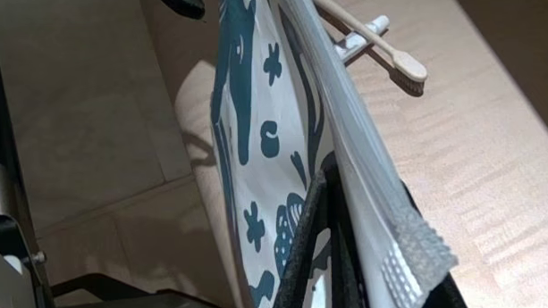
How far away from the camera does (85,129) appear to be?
1.31 metres

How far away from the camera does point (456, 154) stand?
338 mm

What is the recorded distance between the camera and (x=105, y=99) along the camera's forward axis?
1351 millimetres

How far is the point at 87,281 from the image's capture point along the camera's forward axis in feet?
2.85

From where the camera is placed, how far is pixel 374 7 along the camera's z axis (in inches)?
16.15

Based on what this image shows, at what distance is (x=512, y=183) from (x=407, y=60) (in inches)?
3.85

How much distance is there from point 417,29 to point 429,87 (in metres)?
0.05

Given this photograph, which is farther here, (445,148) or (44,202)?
(44,202)

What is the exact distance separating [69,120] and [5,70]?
9.92 inches

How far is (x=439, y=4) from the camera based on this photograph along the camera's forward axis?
0.41 meters

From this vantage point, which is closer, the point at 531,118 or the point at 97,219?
the point at 531,118

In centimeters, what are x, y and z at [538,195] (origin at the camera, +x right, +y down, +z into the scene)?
(15.0, 2.3, 31.9)

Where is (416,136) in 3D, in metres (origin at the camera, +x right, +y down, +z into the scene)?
(0.086, -0.011, 0.347)

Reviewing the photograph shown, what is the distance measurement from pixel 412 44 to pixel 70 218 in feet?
3.17

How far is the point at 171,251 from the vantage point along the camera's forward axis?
1.11m

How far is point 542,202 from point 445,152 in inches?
2.41

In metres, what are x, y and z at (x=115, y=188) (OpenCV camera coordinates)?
(-0.326, 0.072, 1.210)

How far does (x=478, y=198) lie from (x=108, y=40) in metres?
1.28

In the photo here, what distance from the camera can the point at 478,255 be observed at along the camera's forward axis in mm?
302

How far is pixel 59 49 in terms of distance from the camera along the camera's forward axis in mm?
1458
